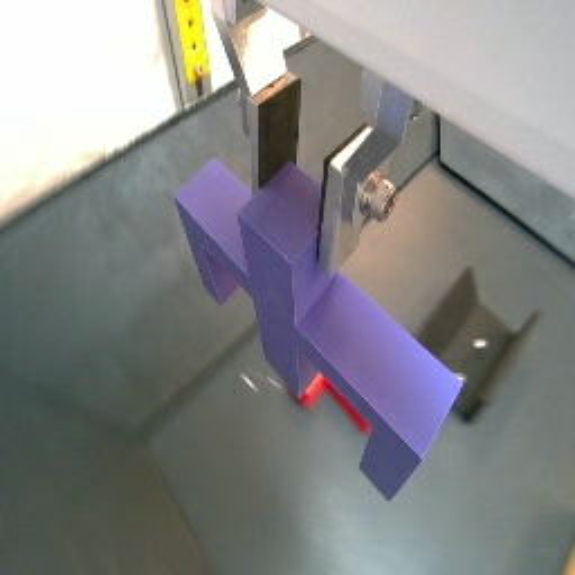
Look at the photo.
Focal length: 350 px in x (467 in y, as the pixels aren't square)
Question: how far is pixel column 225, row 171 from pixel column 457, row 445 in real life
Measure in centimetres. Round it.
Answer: 33cm

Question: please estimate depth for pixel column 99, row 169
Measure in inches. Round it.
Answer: 14in

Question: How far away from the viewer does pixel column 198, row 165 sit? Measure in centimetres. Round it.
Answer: 41cm

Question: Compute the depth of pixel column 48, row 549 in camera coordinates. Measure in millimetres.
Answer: 249mm

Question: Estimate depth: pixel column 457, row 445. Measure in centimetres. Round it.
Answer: 38cm

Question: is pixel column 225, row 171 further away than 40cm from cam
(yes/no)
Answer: no

